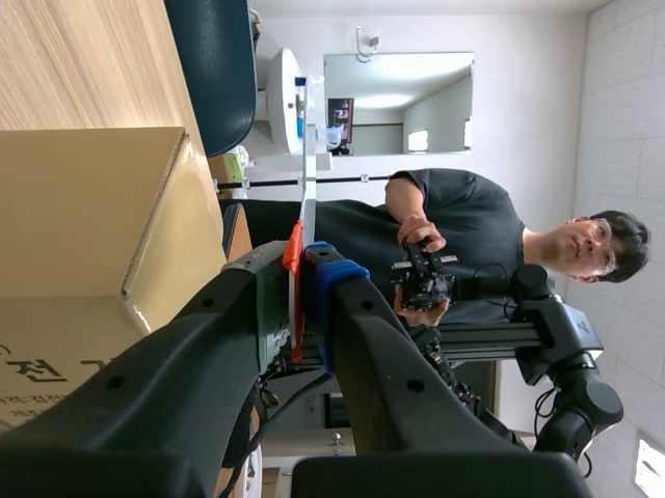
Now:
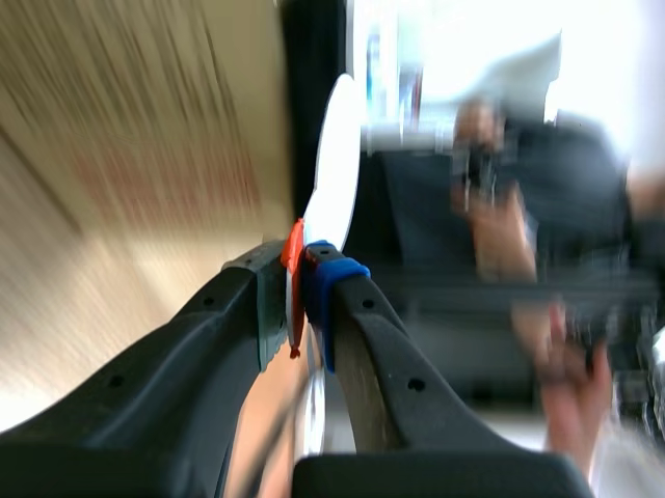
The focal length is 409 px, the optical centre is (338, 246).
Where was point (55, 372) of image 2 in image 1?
out of view
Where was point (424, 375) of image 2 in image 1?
on the gripper
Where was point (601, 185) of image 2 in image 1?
[496, 242]
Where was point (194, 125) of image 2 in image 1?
hidden
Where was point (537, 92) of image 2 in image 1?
[454, 128]
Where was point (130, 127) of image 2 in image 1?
hidden
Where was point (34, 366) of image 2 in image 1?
out of view
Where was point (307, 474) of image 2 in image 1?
on the gripper
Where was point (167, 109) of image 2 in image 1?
hidden
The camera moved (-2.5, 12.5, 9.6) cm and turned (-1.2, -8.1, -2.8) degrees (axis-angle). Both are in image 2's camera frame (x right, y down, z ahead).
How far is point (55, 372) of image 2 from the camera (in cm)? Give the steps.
In image 1: out of view, so can't triangulate
Depth by eye ≈ 16.1 cm
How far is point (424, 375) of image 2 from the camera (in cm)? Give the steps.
In image 1: it moves with the camera, so can't triangulate
Depth by eye ≈ 6.5 cm
